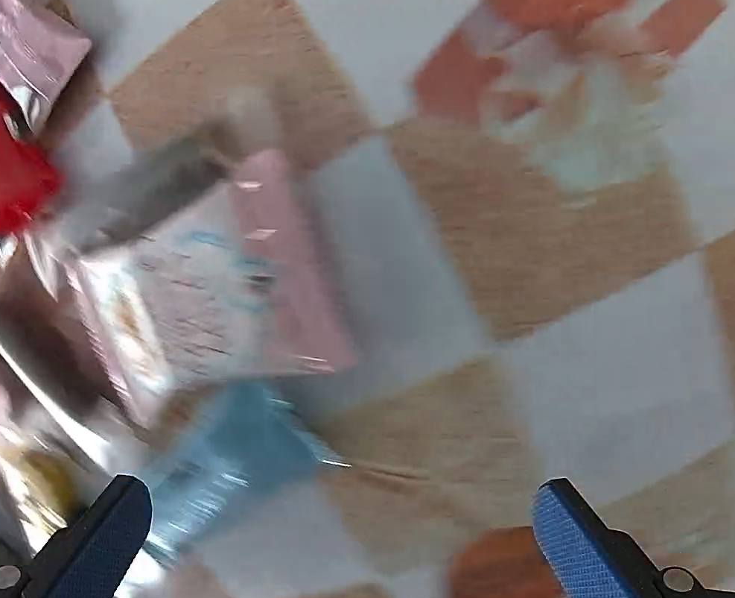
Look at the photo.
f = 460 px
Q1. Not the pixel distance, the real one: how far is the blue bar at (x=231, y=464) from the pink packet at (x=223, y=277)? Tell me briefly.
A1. Just about 6.6 centimeters.

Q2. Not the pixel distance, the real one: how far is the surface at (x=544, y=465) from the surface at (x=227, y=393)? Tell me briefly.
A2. Just about 10.5 centimeters.

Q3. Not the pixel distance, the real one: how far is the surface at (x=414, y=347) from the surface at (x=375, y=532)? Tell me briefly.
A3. Just about 6.8 centimeters.

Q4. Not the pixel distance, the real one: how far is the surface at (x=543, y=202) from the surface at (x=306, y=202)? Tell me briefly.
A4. Just about 6.6 centimeters.

